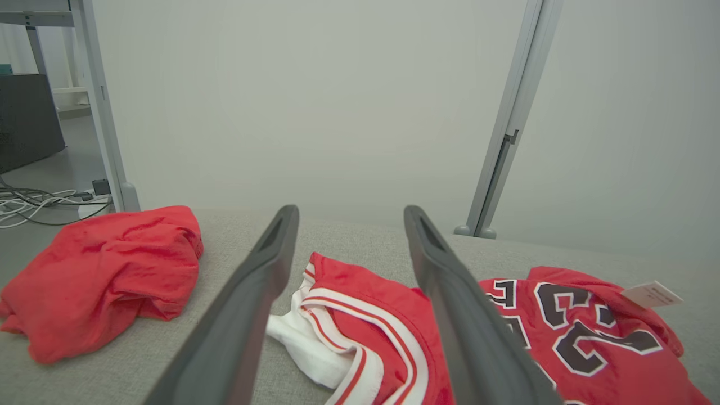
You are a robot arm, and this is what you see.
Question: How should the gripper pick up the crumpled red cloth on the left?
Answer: Pinch a raised fold near the middle and lift it slowly so the fabric doesn't slip out.

Question: Would you say the jersey seen at (365, 303) sits under 30 centimeters away from the camera? True or false?
Answer: true

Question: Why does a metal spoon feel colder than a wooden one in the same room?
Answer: Metal conducts heat away from your hand faster than wood does, so it feels colder even at the same temperature.

Question: depth check: the spot at pixel (482, 360) beyond the spot at pixel (502, 291)? True or false?
Answer: false

Question: depth of the spot at pixel (315, 381)
Answer: roughly 20.1 centimeters

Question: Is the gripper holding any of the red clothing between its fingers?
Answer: No, it isn't gripping anything.

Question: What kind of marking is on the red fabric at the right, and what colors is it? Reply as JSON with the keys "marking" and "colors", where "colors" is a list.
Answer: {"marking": "large printed characters with outlines", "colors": ["black", "white"]}

